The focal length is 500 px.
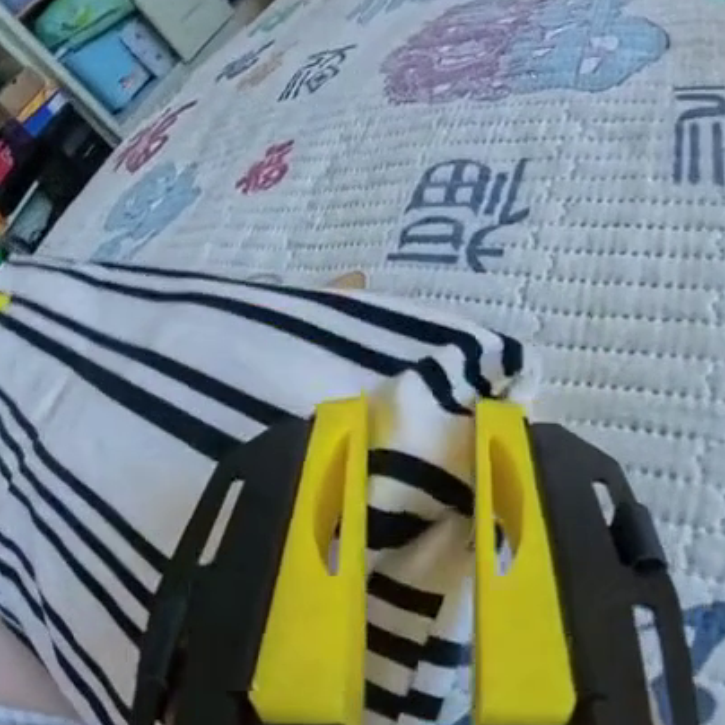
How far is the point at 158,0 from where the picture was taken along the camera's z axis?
2.12 meters

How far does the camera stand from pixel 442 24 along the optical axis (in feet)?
1.33

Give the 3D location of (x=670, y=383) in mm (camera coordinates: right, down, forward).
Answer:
(119, 6, 172)

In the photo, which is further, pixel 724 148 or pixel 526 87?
pixel 526 87

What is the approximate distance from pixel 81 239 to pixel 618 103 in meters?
0.59

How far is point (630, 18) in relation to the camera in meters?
0.29

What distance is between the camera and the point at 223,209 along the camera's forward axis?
414 millimetres

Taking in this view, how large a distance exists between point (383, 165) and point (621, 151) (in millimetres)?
156

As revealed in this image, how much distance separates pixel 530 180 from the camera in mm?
259

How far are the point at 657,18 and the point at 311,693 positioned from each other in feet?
1.40

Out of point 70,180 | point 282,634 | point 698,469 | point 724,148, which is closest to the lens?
point 282,634

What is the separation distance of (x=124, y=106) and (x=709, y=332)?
288.7 cm

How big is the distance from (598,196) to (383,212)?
130 mm

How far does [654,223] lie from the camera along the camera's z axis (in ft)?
0.68

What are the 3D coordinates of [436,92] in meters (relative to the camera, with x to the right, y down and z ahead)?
(0.051, -0.201, 0.343)

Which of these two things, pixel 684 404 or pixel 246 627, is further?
pixel 684 404

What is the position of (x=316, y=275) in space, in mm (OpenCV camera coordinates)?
(-29, -54, 309)

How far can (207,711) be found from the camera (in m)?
0.06

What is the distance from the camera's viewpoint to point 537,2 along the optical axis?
1.168ft

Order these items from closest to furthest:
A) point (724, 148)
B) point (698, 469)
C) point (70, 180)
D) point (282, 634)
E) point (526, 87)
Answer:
1. point (282, 634)
2. point (698, 469)
3. point (724, 148)
4. point (526, 87)
5. point (70, 180)

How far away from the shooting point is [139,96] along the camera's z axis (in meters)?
2.36

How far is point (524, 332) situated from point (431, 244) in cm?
8.2

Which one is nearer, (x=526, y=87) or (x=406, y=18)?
(x=526, y=87)
